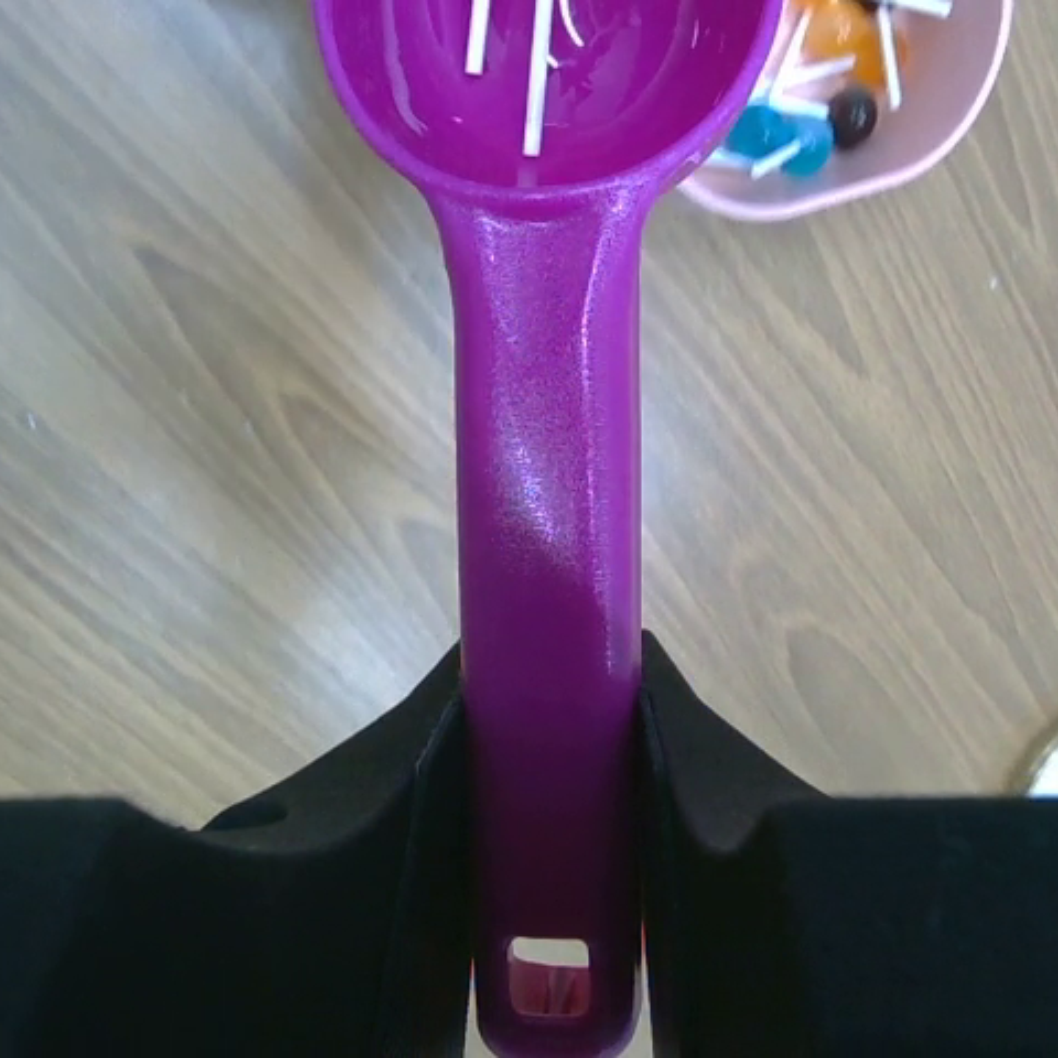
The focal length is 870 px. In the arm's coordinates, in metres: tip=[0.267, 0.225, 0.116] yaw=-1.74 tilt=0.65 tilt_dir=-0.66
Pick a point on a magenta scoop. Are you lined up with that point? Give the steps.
Magenta scoop: at (541, 120)
Where the gripper would land, going straight down: (448, 499)
Offset right in the image ≈ -0.009 m (measured in the arm's xy plane; from this camera angle, the point appears right of the landing spot)
Offset up in the image ≈ 0.080 m
Image right, in the arm's axes = (cos(yaw), sin(yaw)) = (cos(-1.74), sin(-1.74)) = (-0.168, -0.986)
Image up, in the arm's axes = (-sin(yaw), cos(yaw)) = (0.986, -0.168)
Move = offset right · image right + offset up · image up = -0.009 · (-0.168, -0.986) + 0.080 · (0.986, -0.168) = (0.080, -0.005) m
Goal = tip + move = (0.267, 0.225) + (0.080, -0.005) = (0.347, 0.220) m
Distance to move = √(0.080² + (-0.005)²) = 0.080 m
Lined up (within 0.02 m)? 0.080 ≥ 0.02, so no
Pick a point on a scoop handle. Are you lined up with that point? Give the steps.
Scoop handle: at (547, 274)
Where the gripper would land, going straight down: (448, 499)
Offset right in the image ≈ -0.013 m (measured in the arm's xy plane; from this camera angle, the point appears right of the landing spot)
Offset up in the image ≈ 0.063 m
Image right, in the arm's axes = (cos(yaw), sin(yaw)) = (cos(-1.74), sin(-1.74)) = (-0.168, -0.986)
Image up, in the arm's axes = (-sin(yaw), cos(yaw)) = (0.986, -0.168)
Move = offset right · image right + offset up · image up = -0.013 · (-0.168, -0.986) + 0.063 · (0.986, -0.168) = (0.064, 0.002) m
Goal = tip + move = (0.267, 0.225) + (0.064, 0.002) = (0.331, 0.227) m
Distance to move = √(0.064² + 0.002²) = 0.064 m
Lined up (within 0.02 m)? 0.064 ≥ 0.02, so no
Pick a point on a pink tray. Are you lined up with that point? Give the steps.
Pink tray: at (957, 54)
Where the gripper would land, going straight down: (448, 499)
Offset right in the image ≈ 0.124 m
Offset up in the image ≈ 0.111 m
Image right, in the arm's axes = (cos(yaw), sin(yaw)) = (cos(-1.74), sin(-1.74)) = (-0.168, -0.986)
Image up, in the arm's axes = (-sin(yaw), cos(yaw)) = (0.986, -0.168)
Move = offset right · image right + offset up · image up = 0.124 · (-0.168, -0.986) + 0.111 · (0.986, -0.168) = (0.089, -0.141) m
Goal = tip + move = (0.267, 0.225) + (0.089, -0.141) = (0.356, 0.084) m
Distance to move = √(0.089² + (-0.141)²) = 0.167 m
Lined up (within 0.02 m)? 0.167 ≥ 0.02, so no
